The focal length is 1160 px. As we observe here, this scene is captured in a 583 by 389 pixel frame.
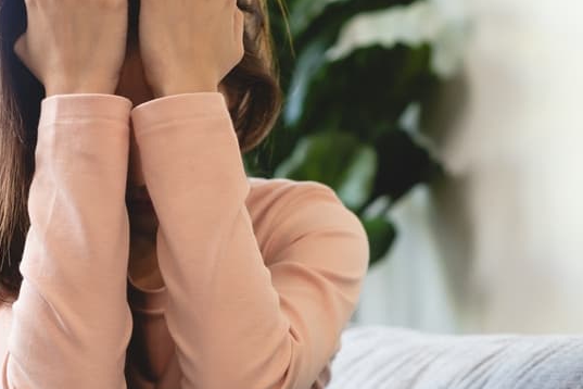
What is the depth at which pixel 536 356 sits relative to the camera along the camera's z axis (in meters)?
1.09

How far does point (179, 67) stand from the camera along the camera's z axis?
977mm

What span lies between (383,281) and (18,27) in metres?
1.26

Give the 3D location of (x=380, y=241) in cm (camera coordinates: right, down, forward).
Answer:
(15, 8, 192)

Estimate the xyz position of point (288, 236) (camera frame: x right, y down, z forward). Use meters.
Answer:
(0.00, 0.04, 1.08)

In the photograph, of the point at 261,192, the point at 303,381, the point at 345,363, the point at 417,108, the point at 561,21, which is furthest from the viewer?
the point at 417,108

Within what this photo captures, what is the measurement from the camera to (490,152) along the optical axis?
188cm

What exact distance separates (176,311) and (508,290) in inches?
39.7

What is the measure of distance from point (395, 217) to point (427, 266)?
0.45 ft

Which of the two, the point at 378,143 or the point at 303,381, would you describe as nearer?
the point at 303,381

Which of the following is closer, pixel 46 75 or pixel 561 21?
pixel 46 75

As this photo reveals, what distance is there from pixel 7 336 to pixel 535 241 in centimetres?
102

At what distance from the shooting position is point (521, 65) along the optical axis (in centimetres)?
181

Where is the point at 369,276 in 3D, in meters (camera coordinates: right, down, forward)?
(0.15, 0.16, 2.24)

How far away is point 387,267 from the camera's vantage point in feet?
7.09

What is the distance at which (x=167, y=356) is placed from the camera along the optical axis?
41.6 inches

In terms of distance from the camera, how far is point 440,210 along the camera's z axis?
202cm

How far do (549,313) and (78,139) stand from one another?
3.28ft

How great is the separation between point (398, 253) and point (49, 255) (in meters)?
1.27

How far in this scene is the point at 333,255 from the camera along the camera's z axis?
1047 mm

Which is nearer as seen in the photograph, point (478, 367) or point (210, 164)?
point (210, 164)

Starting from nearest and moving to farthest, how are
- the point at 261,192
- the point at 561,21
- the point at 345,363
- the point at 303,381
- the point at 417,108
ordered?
the point at 303,381 → the point at 261,192 → the point at 345,363 → the point at 561,21 → the point at 417,108

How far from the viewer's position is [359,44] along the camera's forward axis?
226cm
